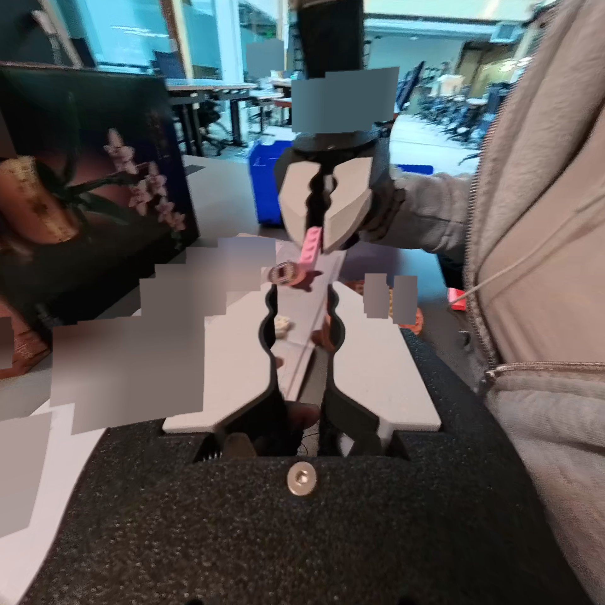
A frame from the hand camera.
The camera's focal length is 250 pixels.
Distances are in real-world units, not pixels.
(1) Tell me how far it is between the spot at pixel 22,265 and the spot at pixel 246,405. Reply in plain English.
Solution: It's about 0.24m.
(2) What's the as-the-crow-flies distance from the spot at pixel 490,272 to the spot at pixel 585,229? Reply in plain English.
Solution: It comes to 0.07m.
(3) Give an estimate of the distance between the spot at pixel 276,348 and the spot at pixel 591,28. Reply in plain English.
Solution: I'd say 0.29m.
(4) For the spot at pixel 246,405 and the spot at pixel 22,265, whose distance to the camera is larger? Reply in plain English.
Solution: The spot at pixel 22,265, by depth.
